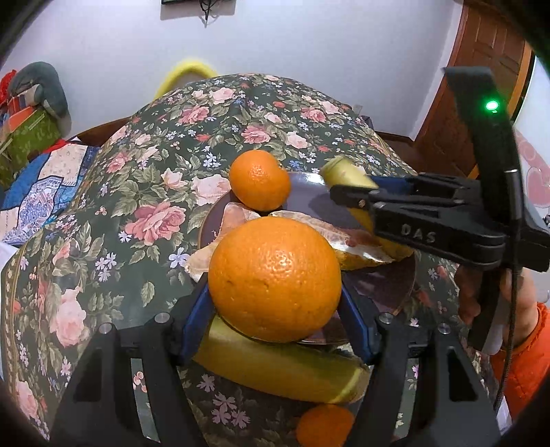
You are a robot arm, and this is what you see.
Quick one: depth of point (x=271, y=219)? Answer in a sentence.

Point (x=271, y=219) appears at a camera distance of 96 mm.

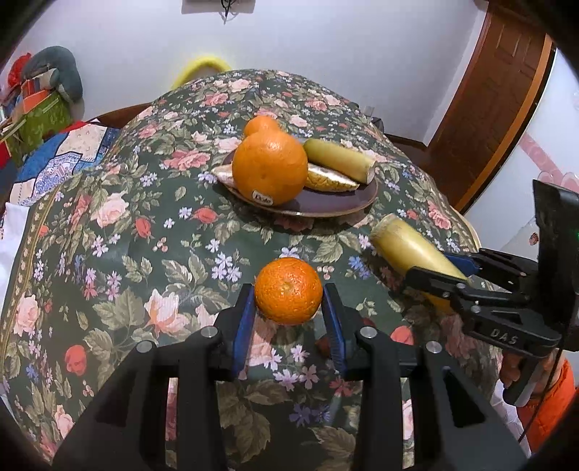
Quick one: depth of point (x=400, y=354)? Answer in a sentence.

Point (x=400, y=354) appears at a camera distance of 65 mm.

